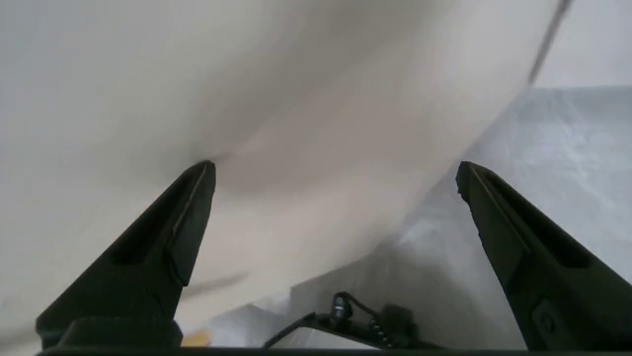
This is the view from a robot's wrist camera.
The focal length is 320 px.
For the surface at column 556, row 157 versus the surface at column 569, row 41, the deeper object is the surface at column 556, row 157.
Measured from the camera, the surface at column 418, row 268 is 25.4 in away.
In camera coordinates, the surface at column 600, row 144 has a depth of 21.8 in.
From the viewpoint of this photo, the surface at column 583, row 130 is 22.3 in away.
